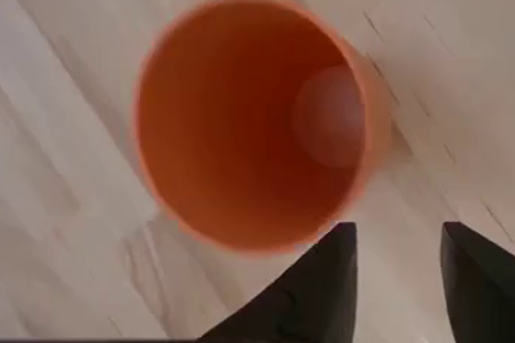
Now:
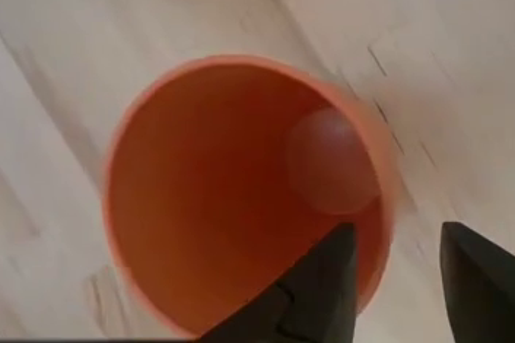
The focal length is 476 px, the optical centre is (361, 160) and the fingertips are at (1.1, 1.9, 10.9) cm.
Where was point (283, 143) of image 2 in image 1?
[292, 103]
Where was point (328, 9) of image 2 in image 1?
out of view
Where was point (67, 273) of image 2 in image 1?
[105, 237]
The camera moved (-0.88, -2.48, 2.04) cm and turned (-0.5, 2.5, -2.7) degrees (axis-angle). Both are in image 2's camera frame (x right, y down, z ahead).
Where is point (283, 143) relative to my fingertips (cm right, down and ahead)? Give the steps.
Match in image 1: (292, 103)
Lens distortion: small
With the camera's turn undone = (292, 103) rotated by (0.5, -2.5, 2.7) degrees = (273, 95)
Parallax in y = 95 - 143 = -48 px
Pixels from centre = 95 - 160 = -65 px
Depth = (focal length * move down - pixels from centre * move ahead) / parallax = (476 * (-2.48) - (-65) * 2.04) / (-48) = (-1180.48 - (-132.6)) / (-48) = -1047.88 / (-48) = 21.8 cm
Right of the camera = (x - centre x) * depth / focal length = (283 - 361) * 21.8 / 476 = -3.6 cm
Down from the camera = (y - centre y) * depth / focal length = (143 - 160) * 21.8 / 476 = -0.8 cm
From the fingertips = (right, down, depth) - fingertips = (-3.6, -0.8, 21.8) - (1.1, 1.9, 10.9) = (-4.7, -2.7, 10.9) cm
Between the fingers? no
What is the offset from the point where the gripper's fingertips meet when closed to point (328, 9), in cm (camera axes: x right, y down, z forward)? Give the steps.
Match in image 1: out of view, so can't triangulate
Depth by eye ~ 21.7 cm
Right of the camera = (x - centre x) * depth / focal length = (328 - 361) * 21.7 / 476 = -1.5 cm
Down from the camera = (y - centre y) * depth / focal length = (9 - 160) * 21.7 / 476 = -6.9 cm
From the fingertips = (right, down, depth) - fingertips = (-1.5, -6.9, 21.7) - (1.1, 1.9, 10.9) = (-2.6, -8.8, 10.8) cm
Between the fingers? no
